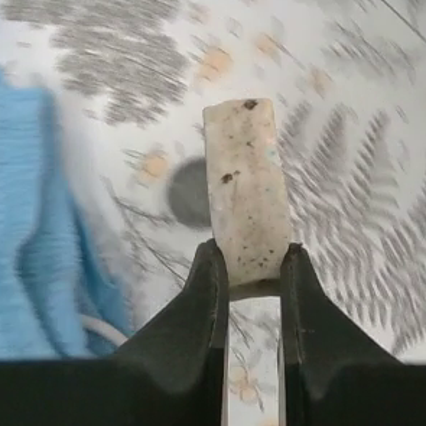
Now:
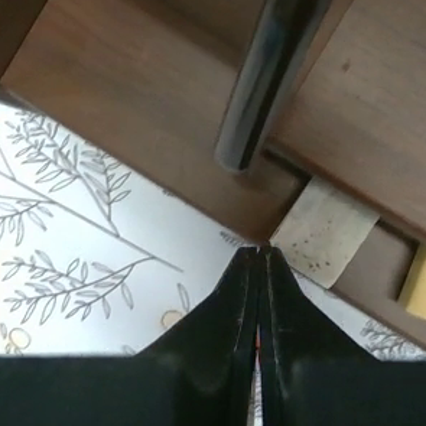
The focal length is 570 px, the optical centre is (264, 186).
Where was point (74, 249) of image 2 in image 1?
[381, 30]
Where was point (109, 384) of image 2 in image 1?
on the gripper
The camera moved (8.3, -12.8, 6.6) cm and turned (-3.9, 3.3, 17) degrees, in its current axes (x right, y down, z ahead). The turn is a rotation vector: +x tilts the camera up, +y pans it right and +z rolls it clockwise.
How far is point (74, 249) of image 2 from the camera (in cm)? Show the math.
Same point in image 1: (381, 30)
Lens distortion: small
Corrected for the turn = (381, 30) rotated by (3.9, -3.3, -17) degrees = (293, -34)
Parallax in y = -34 - 249 = -283 px
Pixels from centre = -34 - 186 = -220 px
Depth = (focal length * move down - pixels from centre * move ahead) / parallax = (570 * (-12.8) - (-220) * 6.6) / (-283) = (-7296 - (-1452)) / (-283) = -5844 / (-283) = 20.7 cm
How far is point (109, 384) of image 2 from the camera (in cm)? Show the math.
Same point in image 1: it moves with the camera, so can't triangulate
Estimated depth ≈ 3.3 cm
